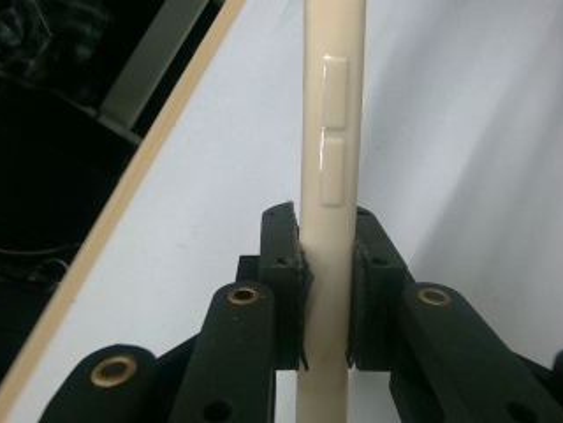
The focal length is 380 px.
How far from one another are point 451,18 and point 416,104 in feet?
0.204

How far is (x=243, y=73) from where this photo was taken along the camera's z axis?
0.352 m

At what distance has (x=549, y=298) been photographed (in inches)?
5.78

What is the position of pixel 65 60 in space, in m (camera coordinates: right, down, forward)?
(-0.523, -0.365, 0.921)

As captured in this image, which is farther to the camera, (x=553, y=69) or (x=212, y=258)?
(x=212, y=258)

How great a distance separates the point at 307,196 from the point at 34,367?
0.427 metres

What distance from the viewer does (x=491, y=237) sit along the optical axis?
169 mm

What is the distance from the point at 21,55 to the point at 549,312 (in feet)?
3.526

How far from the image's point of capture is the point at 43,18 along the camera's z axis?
2.736 feet

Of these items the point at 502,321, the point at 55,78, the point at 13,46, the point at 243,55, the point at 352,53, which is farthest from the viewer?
the point at 55,78

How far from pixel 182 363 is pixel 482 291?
14.0cm

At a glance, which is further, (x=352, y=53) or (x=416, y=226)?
(x=416, y=226)

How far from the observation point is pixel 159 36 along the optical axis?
167.0 cm

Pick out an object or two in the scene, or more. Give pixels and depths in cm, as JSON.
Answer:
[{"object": "long cream plastic strip", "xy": [333, 133], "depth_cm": 8.3}]

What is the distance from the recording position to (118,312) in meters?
0.317

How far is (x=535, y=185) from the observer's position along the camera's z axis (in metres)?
0.166

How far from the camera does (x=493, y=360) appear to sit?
5.8 cm

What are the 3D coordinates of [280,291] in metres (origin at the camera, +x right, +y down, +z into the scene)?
(0.000, 0.017, 0.081)
